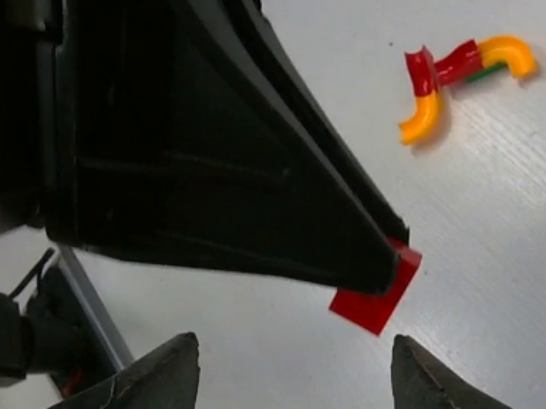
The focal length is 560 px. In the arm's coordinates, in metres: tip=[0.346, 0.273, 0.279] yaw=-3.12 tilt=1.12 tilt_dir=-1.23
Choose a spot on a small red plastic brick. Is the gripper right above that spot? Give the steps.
Small red plastic brick: pixel (366, 310)
Where the gripper would land: (528, 357)
Error right in the picture ≈ 0.016 m (as if seen from straight overhead; perspective puts the point's pixel left of the landing spot)
Error up in the picture ≈ 0.010 m
Picture right, in the arm's axes = (cos(yaw), sin(yaw)) = (cos(-3.12), sin(-3.12)) = (-1.000, -0.022)
Picture up, in the arm's axes = (-sin(yaw), cos(yaw)) = (0.022, -1.000)
Move = error right · picture right + error up · picture up = 0.016 · (-1.000, -0.022) + 0.010 · (0.022, -1.000) = (-0.016, -0.010) m
New position = tip + move = (0.346, 0.273) + (-0.016, -0.010) = (0.330, 0.263) m
Distance to move = √((-0.016)² + (-0.010)²) = 0.019 m
Lined up (within 0.02 m)? 0.019 < 0.02, so yes
